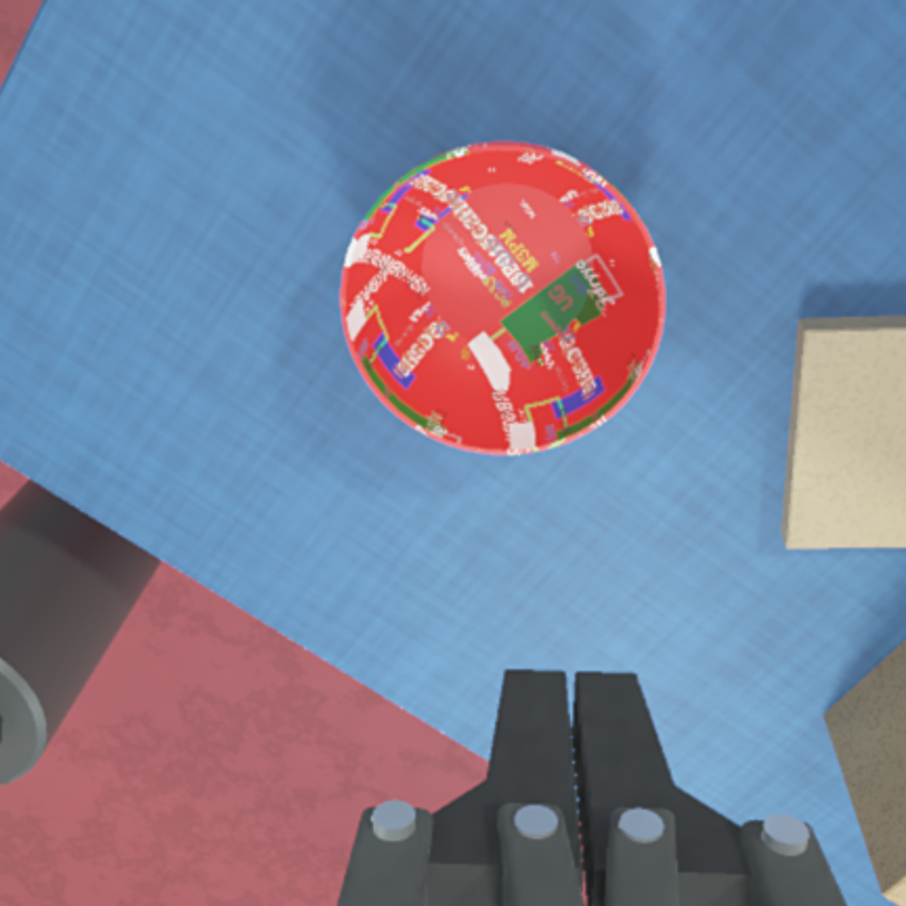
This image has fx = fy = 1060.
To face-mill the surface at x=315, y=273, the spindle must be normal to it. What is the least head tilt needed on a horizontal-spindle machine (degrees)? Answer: 90 deg
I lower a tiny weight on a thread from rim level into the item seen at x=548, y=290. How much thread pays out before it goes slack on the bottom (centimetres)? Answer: 4.3cm
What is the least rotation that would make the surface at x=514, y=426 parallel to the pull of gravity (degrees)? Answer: 14 deg
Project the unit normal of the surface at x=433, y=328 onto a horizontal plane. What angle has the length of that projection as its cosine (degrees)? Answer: 44 deg
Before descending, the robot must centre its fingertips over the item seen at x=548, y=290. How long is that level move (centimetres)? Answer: 2.5cm
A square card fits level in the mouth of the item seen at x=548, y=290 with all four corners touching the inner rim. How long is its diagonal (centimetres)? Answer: 10.0cm
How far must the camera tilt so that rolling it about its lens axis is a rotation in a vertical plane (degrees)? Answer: 62 deg
